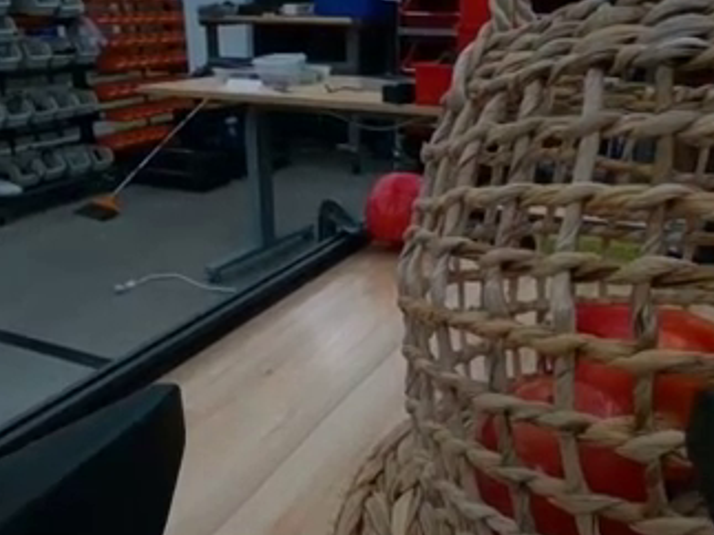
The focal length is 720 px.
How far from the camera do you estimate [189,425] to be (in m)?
0.438

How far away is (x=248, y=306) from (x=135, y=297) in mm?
2175

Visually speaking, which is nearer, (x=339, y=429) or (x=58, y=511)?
(x=58, y=511)

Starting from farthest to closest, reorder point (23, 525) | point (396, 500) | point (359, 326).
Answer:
point (359, 326) → point (396, 500) → point (23, 525)

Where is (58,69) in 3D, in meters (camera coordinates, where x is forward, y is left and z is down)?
(3.601, 1.460, -0.967)

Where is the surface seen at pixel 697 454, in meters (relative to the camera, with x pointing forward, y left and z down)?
(0.104, -0.051, 0.028)

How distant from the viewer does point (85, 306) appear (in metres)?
2.544

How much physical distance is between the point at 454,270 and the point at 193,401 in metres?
0.297

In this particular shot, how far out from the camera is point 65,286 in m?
2.713

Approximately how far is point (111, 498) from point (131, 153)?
13.538 ft

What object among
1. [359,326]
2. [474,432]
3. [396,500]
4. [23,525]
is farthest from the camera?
[359,326]

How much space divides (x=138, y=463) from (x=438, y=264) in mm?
131

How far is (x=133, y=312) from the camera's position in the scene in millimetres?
2487

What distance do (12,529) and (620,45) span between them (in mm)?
159

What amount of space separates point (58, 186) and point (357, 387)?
3.523m

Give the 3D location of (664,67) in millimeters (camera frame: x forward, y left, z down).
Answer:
(161, -70, -45)

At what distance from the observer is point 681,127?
15.9cm

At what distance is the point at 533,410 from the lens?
0.171 m

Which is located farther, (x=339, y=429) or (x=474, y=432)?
(x=339, y=429)

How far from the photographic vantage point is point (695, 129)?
0.513 ft

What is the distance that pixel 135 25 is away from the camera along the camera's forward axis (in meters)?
3.937

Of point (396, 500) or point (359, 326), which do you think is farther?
point (359, 326)

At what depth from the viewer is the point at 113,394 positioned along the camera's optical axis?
1.543 ft
